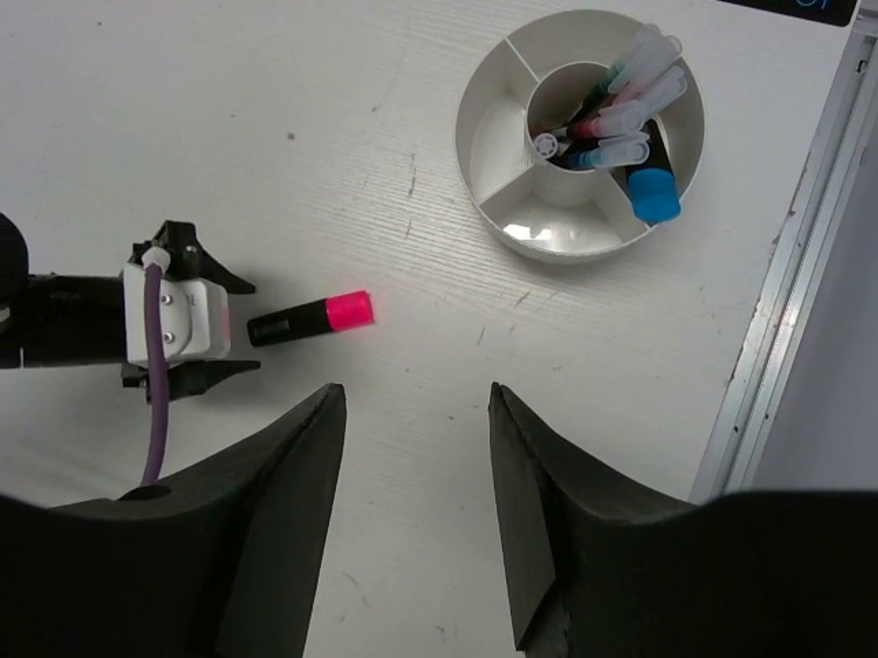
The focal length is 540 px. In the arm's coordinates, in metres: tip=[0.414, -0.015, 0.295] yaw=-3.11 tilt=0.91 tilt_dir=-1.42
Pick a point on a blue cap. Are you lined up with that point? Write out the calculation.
Blue cap: pixel (653, 195)
Spot straight below the gripper: (483, 362)
Gap right in the picture ≈ 0.104 m
Gap up in the picture ≈ 0.101 m
Picture right, in the arm's axes = (cos(yaw), sin(yaw)) = (cos(-3.11), sin(-3.11)) = (-1.000, -0.032)
Picture up, in the arm's axes = (-sin(yaw), cos(yaw)) = (0.032, -1.000)
Move = gap right * picture right + gap up * picture up = 0.104 * (-1.000, -0.032) + 0.101 * (0.032, -1.000) = (-0.101, -0.104) m
New position = tip + move = (0.414, -0.015) + (-0.101, -0.104) = (0.313, -0.119) m
Length of the move = sqrt((-0.101)^2 + (-0.104)^2) = 0.145 m
Lined up (within 0.02 m)? 0.145 >= 0.02, so no
